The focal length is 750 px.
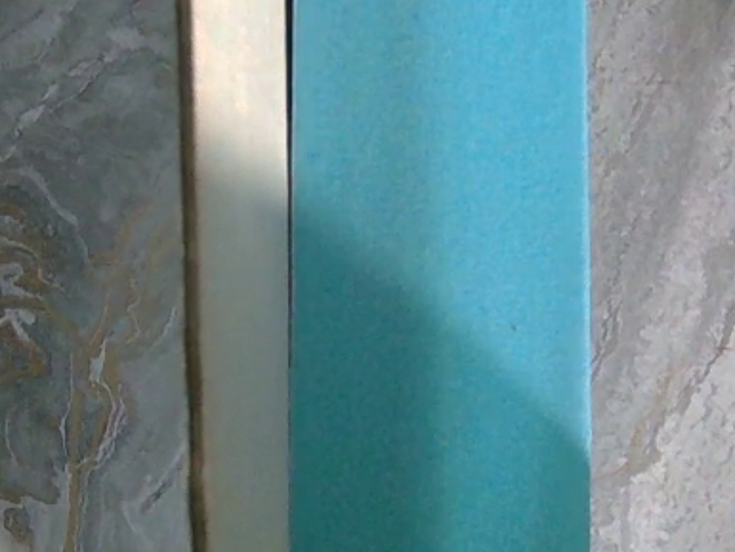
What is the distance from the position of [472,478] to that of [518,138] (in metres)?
0.03

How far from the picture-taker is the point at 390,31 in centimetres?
6.5

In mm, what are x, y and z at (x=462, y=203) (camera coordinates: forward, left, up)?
(65, -8, 6)

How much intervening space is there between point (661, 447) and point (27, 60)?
197 mm

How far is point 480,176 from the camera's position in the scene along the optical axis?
0.07 meters

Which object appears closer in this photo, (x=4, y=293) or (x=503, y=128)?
(x=503, y=128)

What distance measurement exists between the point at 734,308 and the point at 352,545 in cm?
17.2

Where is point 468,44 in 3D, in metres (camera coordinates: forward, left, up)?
(0.066, -0.009, 0.020)

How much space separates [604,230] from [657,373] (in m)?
0.04

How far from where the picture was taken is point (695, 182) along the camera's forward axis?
20.2cm

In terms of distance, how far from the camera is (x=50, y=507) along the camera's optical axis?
7.69 inches

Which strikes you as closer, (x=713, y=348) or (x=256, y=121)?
(x=256, y=121)

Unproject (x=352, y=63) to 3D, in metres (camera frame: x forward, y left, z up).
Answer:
(0.065, 0.001, 0.018)

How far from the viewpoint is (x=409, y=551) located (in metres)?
0.06

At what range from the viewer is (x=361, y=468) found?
2.47 inches

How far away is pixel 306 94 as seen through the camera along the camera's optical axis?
64mm

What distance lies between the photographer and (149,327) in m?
0.20

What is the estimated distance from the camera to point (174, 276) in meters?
0.20

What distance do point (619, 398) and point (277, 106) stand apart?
16.2 cm
